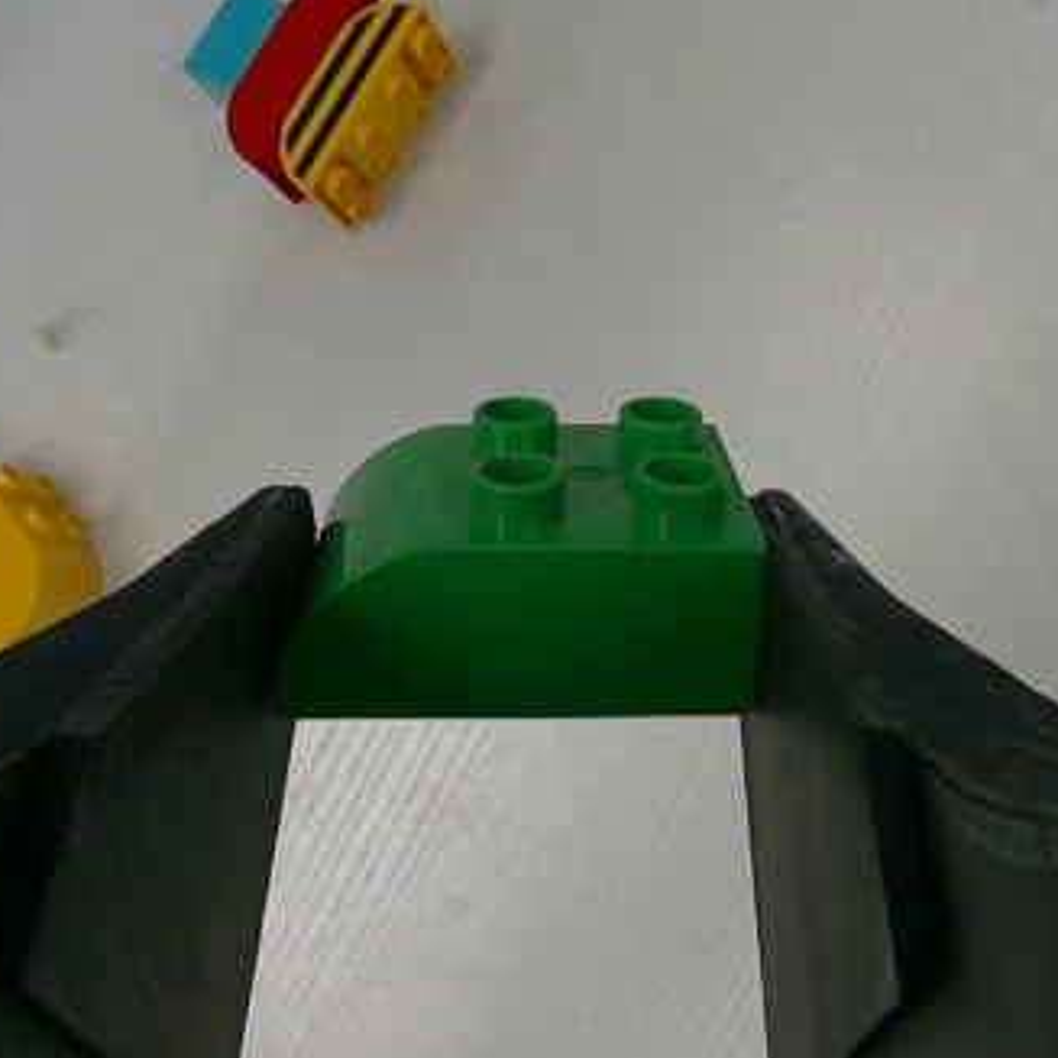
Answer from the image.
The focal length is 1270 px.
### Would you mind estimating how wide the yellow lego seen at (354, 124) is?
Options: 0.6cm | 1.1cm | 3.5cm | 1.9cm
3.5cm

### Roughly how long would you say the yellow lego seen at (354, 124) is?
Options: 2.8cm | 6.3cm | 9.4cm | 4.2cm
6.3cm

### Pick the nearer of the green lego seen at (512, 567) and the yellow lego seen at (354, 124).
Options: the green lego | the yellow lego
the green lego

